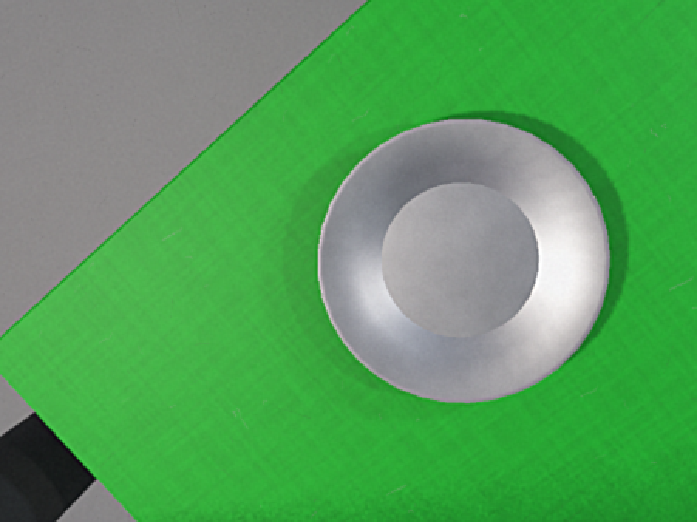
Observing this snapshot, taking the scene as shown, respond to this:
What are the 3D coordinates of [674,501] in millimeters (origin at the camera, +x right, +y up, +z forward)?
(216, -159, 439)

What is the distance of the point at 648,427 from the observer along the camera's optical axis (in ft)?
1.418

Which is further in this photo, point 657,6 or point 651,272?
point 651,272

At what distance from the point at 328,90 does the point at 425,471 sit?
0.854ft

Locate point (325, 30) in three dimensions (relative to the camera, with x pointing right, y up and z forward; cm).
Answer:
(-4.1, 41.1, 120.0)

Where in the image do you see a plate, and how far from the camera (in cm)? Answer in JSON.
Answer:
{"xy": [464, 260], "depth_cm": 42.2}

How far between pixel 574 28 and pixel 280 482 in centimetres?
35.1

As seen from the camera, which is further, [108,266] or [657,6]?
[108,266]

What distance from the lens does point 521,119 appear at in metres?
0.406

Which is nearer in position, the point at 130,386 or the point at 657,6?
the point at 657,6

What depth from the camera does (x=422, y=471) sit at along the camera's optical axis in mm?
456

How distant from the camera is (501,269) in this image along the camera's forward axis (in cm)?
42.0

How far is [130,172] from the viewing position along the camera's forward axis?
129.0 cm

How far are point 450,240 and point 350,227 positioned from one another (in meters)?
0.064

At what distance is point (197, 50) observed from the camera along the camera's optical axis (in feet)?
4.046

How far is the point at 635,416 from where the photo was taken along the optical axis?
0.432 meters

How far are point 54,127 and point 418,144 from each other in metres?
1.090

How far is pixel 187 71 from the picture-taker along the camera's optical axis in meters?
1.243
